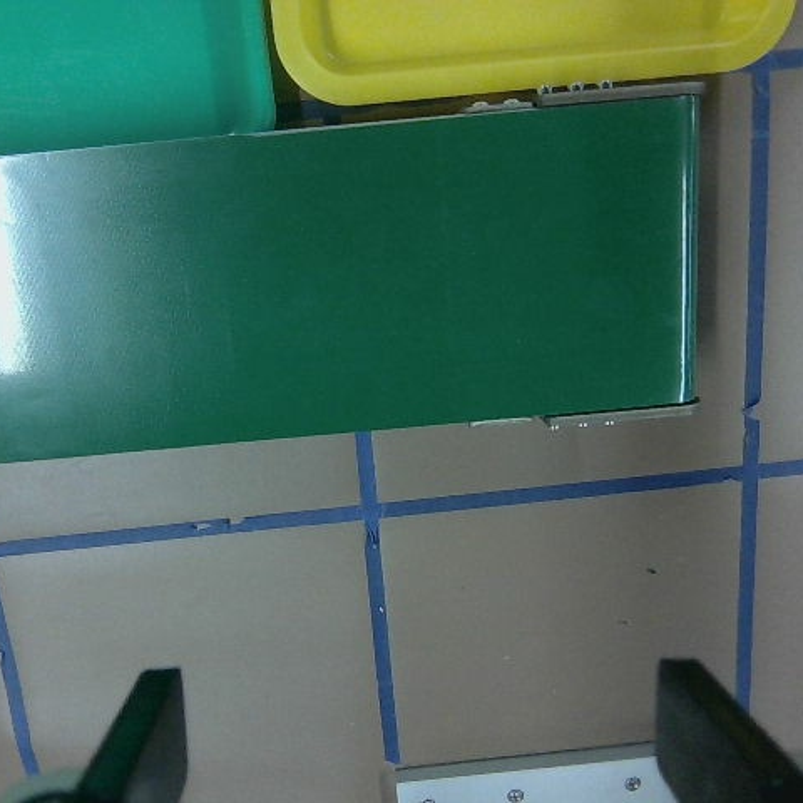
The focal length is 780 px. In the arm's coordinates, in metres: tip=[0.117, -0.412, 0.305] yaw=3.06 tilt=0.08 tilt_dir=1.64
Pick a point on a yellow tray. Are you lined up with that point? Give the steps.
Yellow tray: pixel (352, 51)
Spot straight below the gripper: (376, 424)
Gap right in the image ≈ -0.008 m
Gap up in the image ≈ 0.193 m
Image right, in the arm's axes = (cos(yaw), sin(yaw)) = (cos(3.06), sin(3.06)) = (-0.997, 0.082)
Image up, in the arm's axes = (-sin(yaw), cos(yaw)) = (-0.082, -0.997)
Move = gap right · image right + gap up · image up = -0.008 · (-0.997, 0.082) + 0.193 · (-0.082, -0.997) = (-0.008, -0.193) m
Goal = tip + move = (0.117, -0.412) + (-0.008, -0.193) = (0.109, -0.605) m
Distance to move = √((-0.008)² + (-0.193)²) = 0.193 m
Lined up (within 0.02 m)? 0.193 ≥ 0.02, so no
